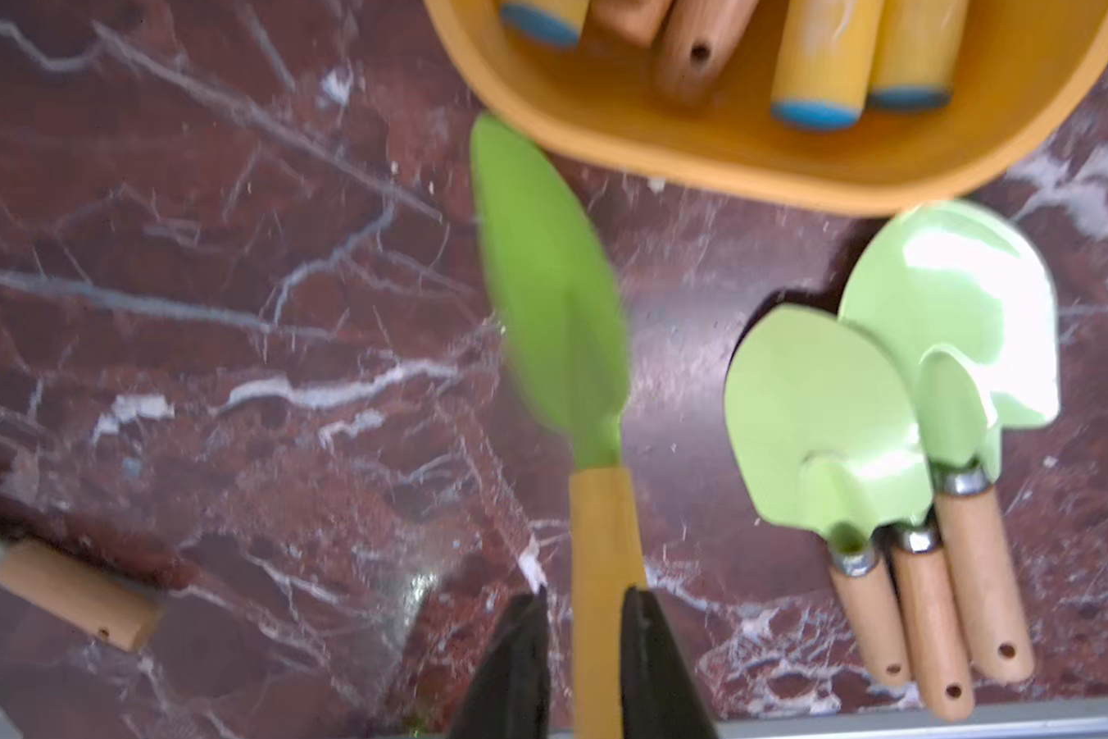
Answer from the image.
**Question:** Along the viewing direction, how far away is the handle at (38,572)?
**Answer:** 29 centimeters

